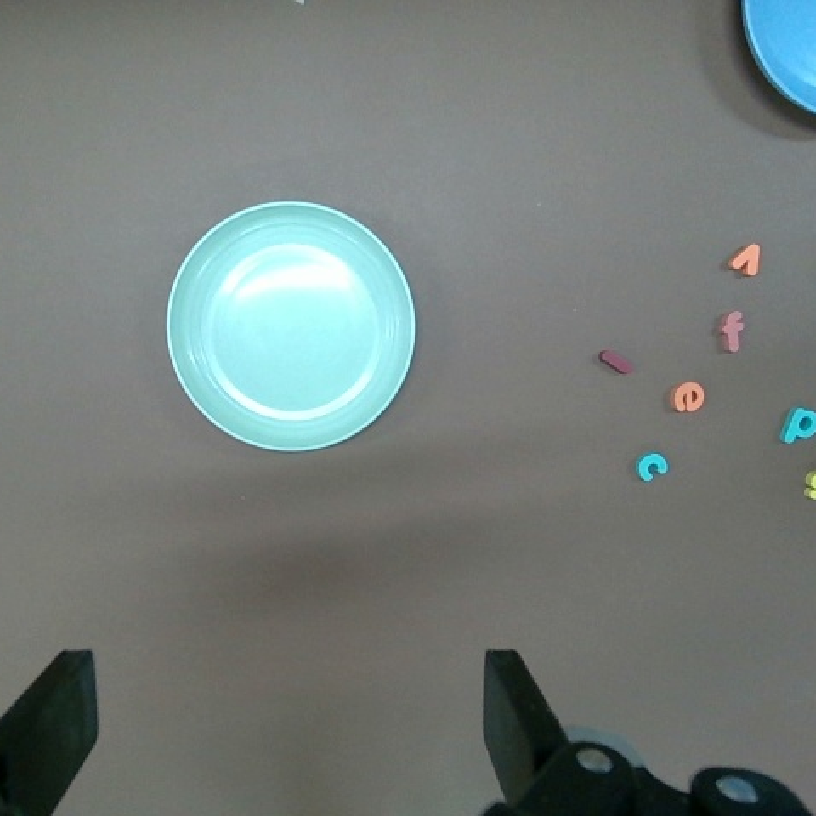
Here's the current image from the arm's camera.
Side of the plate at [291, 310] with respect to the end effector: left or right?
left
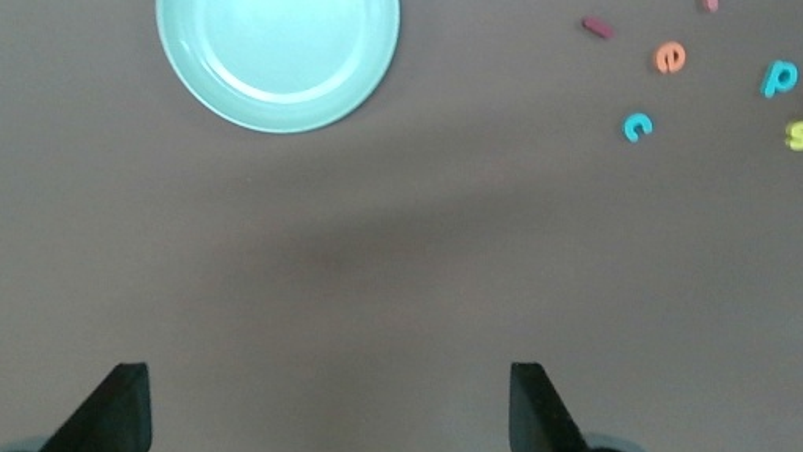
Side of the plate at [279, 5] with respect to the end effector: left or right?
left
